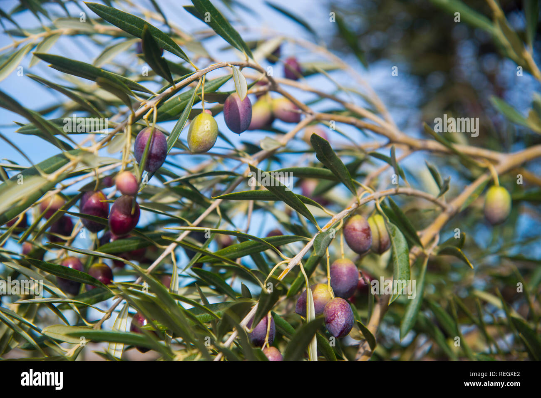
Input: Tell me the distance from the camera to the narrow green leaf located at (88, 70). Report lengths in millimetres.
Output: 254
Input: For this image, is the ripe purple olive located at (152, 149) less than 100 millimetres away from the camera? Reply YES or NO.
Output: NO
Input: need distance the surface at (238, 118) to the ripe purple olive located at (152, 149)
Report lengths in millimetres.
Output: 54
Input: Please estimate how far the surface at (118, 142) lies from the narrow green leaf located at (88, 70). Report lengths in millimetres.
Output: 37
Input: How far off is the surface at (238, 118) from whoever took this picture in millimetres?
Output: 284
Input: Please tell me the depth of the surface at (118, 142) as seen from the camera. Report lengths in millimetres.
Output: 259
